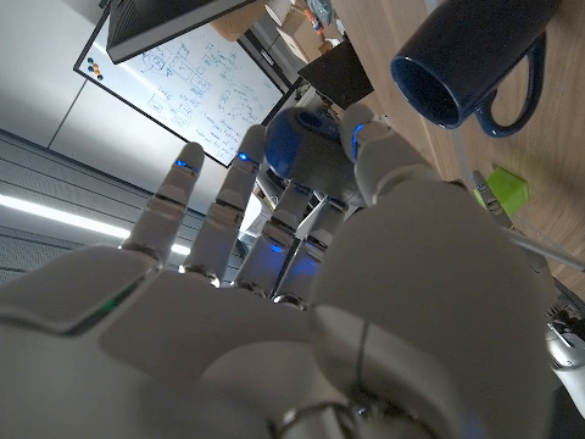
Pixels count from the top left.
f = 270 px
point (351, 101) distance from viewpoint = 0.8m
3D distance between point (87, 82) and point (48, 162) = 0.6m
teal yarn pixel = no teal yarn visible
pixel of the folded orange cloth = not in view
